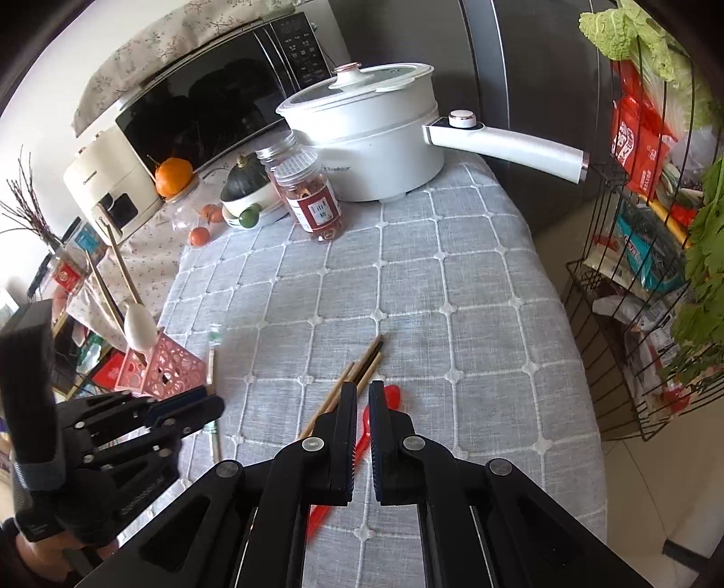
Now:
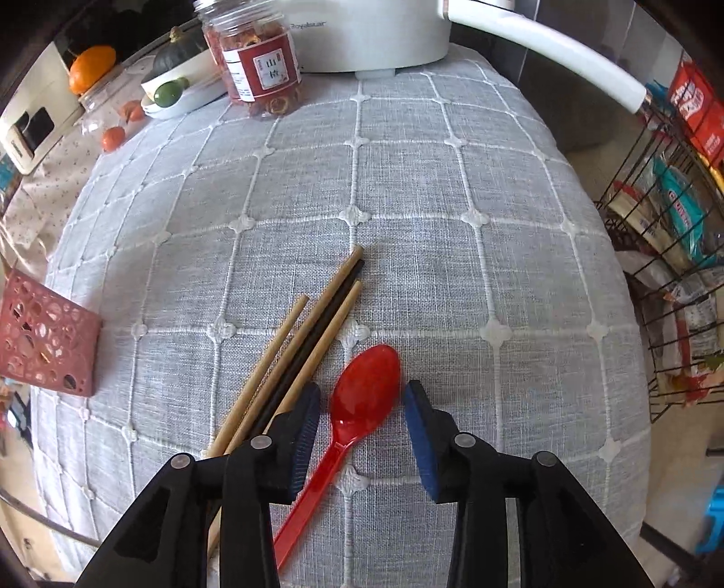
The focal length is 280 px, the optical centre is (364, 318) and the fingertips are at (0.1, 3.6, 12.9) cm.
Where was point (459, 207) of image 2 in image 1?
[438, 303]
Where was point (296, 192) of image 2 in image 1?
[346, 301]
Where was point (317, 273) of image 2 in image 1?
[359, 349]
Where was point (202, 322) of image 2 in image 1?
[294, 375]
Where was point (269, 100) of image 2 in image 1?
[322, 231]
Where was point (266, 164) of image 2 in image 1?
[326, 281]
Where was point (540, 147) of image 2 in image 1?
[503, 242]
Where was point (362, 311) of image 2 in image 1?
[382, 368]
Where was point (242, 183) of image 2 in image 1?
[312, 293]
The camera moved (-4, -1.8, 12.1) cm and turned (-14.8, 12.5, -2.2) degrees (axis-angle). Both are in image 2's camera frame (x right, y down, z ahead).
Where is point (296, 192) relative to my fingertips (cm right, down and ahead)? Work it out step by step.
Same point in image 1: (346, 301)
Lens distortion: too large to triangulate
Depth: about 16.2 cm
Right of the camera: about -4.3 cm
Down from the camera: about -8.1 cm
Offset = (right, down, depth) - fingertips = (-4.3, -8.1, 16.2) - (0.1, 3.6, 12.9) = (-4.4, -11.7, 3.3) cm
Between the fingers? no
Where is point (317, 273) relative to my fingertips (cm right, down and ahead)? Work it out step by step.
Same point in image 1: (359, 349)
Lens distortion: small
Without the rotation = (359, 349) rotated by (14.8, -12.5, 2.2) degrees = (296, 274)
Shift in x = 296 - 317 = -21 px
Pixels from centre = 296 - 364 = -68 px
Depth = (focal length * move right - pixels from centre * move ahead) / shift = (280 * (-4) - (-68) * 12.1) / (-21) = (-1120 - (-822.8)) / (-21) = -297.2 / (-21) = 14.2 cm
Right of the camera = (x - centre x) * depth / focal length = (317 - 364) * 14.2 / 280 = -2.4 cm
Down from the camera = (y - centre y) * depth / focal length = (273 - 318) * 14.2 / 280 = -2.3 cm
Offset = (right, down, depth) - fingertips = (-2.4, -2.3, 14.2) - (0.1, 3.6, 12.9) = (-2.5, -5.9, 1.3) cm
Between the fingers? no
